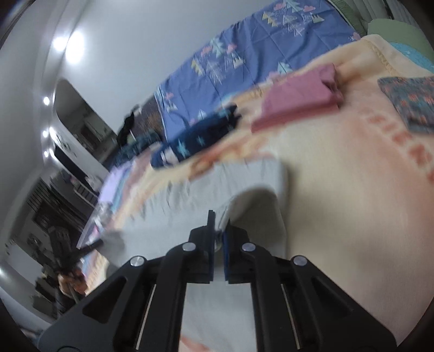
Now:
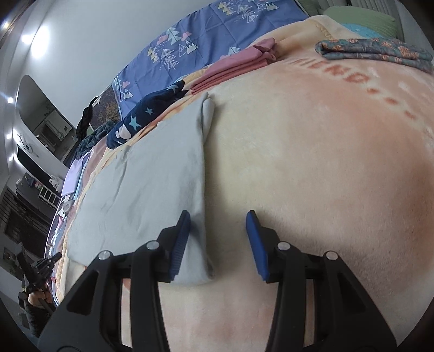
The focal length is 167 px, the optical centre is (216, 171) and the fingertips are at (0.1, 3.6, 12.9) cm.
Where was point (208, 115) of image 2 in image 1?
[284, 189]
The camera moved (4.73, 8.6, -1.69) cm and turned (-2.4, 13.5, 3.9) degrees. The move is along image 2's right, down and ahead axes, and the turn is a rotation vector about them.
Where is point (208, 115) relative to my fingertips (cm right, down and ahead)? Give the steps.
Same point in image 1: (284, 189)
Lens distortion: small
Corrected for the turn = (284, 189) rotated by (2.4, -13.5, -3.9) degrees = (242, 178)
Shift in y = 178 - 115 = 63 px
Pixels from centre = 178 - 171 = 7 px
Depth = (focal length × move down - pixels from centre × move ahead) / shift = (167 × 8.6 - 7 × (-1.69)) / 63 = (1436.2 - (-11.83)) / 63 = 1448.03 / 63 = 23.0 cm
Right of the camera ≈ -1.2 cm
Down from the camera ≈ -8.1 cm
Offset = (right, down, depth) - fingertips = (-1.2, -8.1, 23.0) - (0.1, 3.6, 12.9) = (-1.3, -11.7, 10.1) cm
Is that point where the fingertips would close? no
